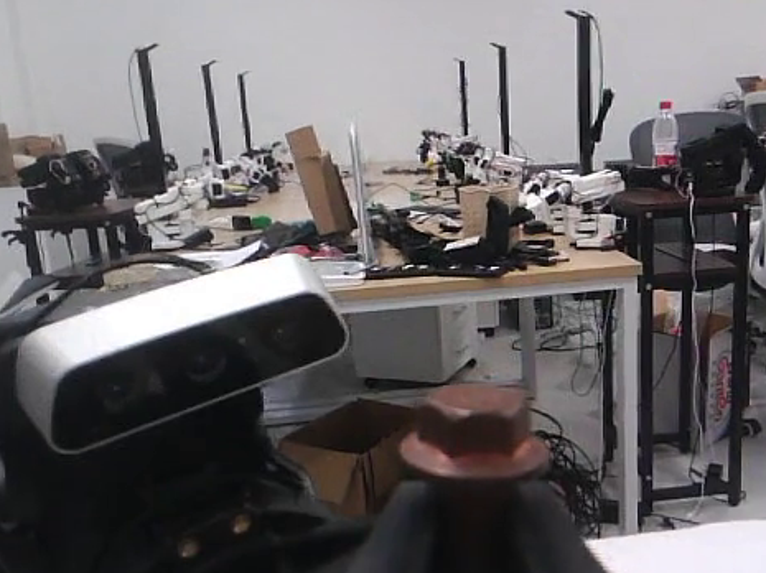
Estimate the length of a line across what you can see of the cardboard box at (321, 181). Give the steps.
Actual size ≈ 29.7 cm
Endpoints: (303, 127), (339, 233)
Apparent size = √((339 - 303)² + (233 - 127)²) = 112 px
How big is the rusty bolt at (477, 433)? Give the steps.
Actual size ≈ 1.7 cm
Endpoints: (412, 433), (531, 433)
Apparent size = 531 - 412 = 119 px
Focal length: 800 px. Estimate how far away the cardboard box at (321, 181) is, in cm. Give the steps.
Distance = focal length × actual size / apparent size = 800 × 29.7 / 112 = 212.1 cm
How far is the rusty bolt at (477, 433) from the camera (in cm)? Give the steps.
Distance = focal length × actual size / apparent size = 800 × 1.7 / 119 = 11.4 cm
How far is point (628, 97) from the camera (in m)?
4.10
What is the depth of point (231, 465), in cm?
21.5
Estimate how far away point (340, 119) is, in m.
3.96
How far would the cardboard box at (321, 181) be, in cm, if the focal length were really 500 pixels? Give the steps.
Distance = focal length × actual size / apparent size = 500 × 29.7 / 112 = 132.6 cm
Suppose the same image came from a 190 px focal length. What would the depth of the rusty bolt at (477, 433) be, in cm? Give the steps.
Distance = focal length × actual size / apparent size = 190 × 1.7 / 119 = 2.7 cm
